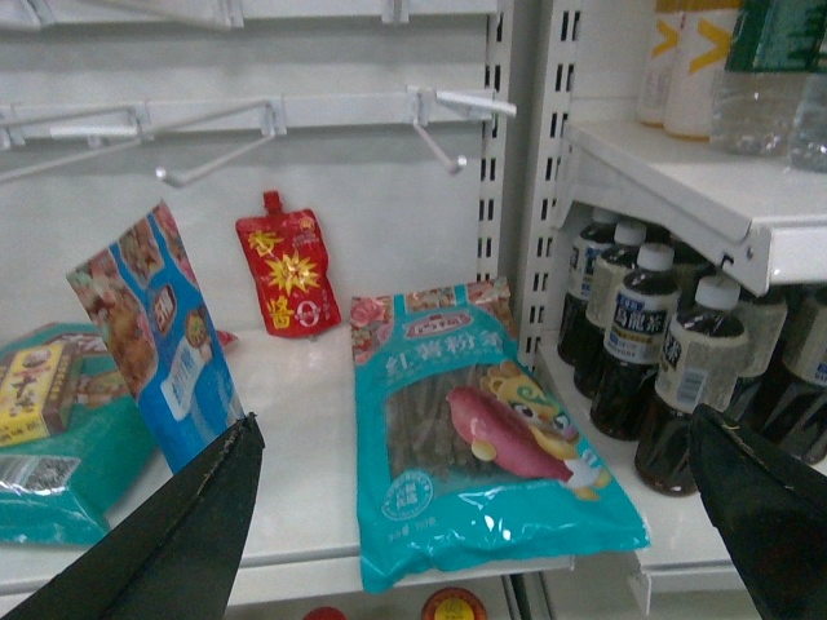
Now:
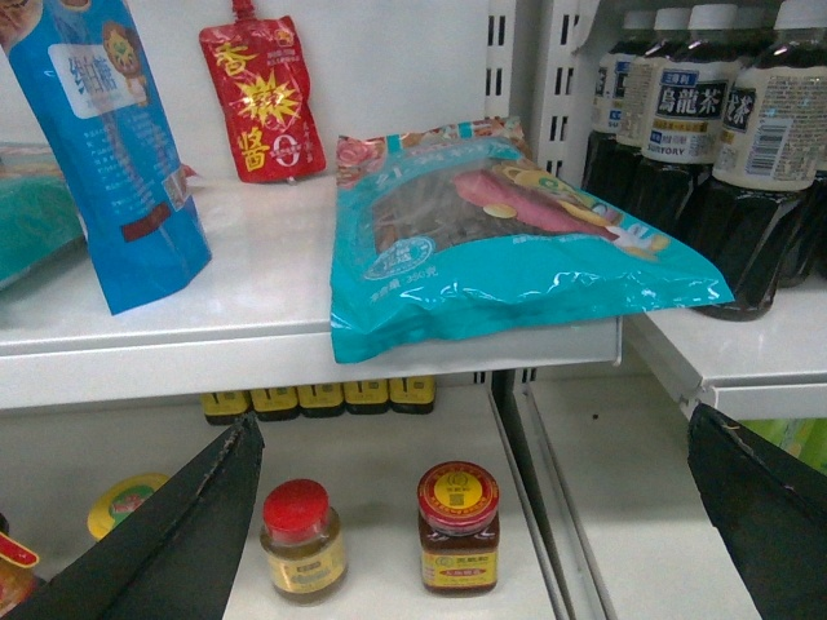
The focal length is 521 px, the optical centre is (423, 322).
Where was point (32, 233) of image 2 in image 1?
[124, 456]
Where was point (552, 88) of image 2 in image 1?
[534, 252]
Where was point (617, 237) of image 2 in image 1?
[571, 474]
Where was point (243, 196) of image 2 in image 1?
[273, 358]
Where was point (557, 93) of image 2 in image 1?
[539, 256]
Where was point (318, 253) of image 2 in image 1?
[342, 449]
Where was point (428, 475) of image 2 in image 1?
[430, 602]
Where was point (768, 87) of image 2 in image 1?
[689, 346]
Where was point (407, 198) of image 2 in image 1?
[412, 402]
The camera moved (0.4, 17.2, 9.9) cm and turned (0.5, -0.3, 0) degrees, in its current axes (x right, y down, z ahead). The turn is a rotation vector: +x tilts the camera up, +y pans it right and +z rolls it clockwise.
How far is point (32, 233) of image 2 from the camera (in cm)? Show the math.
In image 1: (124, 456)
Lens distortion: small
Corrected for the turn = (124, 456) rotated by (-0.5, 0.3, 0) degrees = (127, 460)
Shift in y = 460 - 233 = 227 px
Pixels from centre = 460 - 322 = 138 px
Depth = (focal length * move down - pixels from centre * move ahead) / shift = (521 * 17.2 - 138 * 9.9) / 227 = (8961.2 - 1366.2) / 227 = 7595 / 227 = 33.5 cm
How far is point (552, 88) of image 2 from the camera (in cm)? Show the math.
In image 1: (534, 252)
Lens distortion: small
Corrected for the turn = (534, 252) rotated by (-0.5, 0.3, 0) degrees = (537, 257)
Shift in y = 257 - 88 = 169 px
Pixels from centre = 257 - 322 = -65 px
Depth = (focal length * move down - pixels from centre * move ahead) / shift = (521 * 17.2 - (-65) * 9.9) / 169 = (8961.2 - (-643.5)) / 169 = 9604.7 / 169 = 56.8 cm
